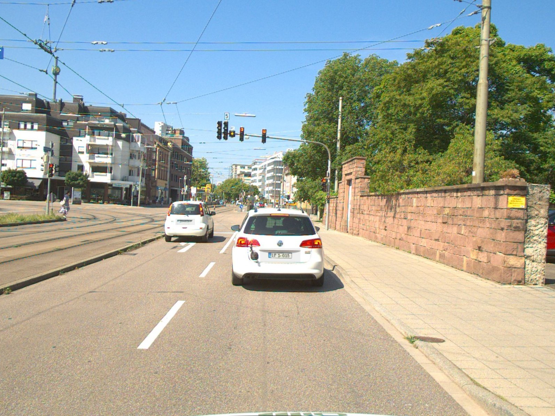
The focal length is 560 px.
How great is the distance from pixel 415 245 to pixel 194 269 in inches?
297

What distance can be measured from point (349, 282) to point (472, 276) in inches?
114

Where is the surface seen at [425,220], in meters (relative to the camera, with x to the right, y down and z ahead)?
(4.36, 0.34, 16.56)

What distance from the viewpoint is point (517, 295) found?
32.7 ft

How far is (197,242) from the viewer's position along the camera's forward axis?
73.0 ft

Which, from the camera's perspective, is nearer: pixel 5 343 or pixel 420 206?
pixel 5 343

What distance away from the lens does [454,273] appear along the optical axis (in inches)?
501

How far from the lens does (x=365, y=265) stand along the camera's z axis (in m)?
13.8

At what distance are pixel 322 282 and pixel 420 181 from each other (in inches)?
402

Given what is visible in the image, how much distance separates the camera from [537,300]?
9489 mm

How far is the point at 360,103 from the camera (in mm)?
50098

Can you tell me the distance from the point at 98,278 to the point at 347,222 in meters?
22.1

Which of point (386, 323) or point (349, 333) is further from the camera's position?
point (386, 323)

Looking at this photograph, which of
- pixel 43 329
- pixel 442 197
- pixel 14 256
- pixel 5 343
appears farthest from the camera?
pixel 442 197

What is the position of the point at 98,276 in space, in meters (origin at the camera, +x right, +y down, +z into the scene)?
(-3.81, 1.38, 11.92)

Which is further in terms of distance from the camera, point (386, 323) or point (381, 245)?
point (381, 245)

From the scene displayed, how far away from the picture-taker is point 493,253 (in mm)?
11652

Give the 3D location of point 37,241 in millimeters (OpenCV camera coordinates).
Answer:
(-7976, 1068, 18593)

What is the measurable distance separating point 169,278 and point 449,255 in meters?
7.14

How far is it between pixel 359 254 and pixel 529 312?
8.66 m

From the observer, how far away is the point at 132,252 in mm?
17761

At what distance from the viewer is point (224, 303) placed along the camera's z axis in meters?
8.78

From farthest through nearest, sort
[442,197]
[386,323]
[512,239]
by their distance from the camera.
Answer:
[442,197], [512,239], [386,323]
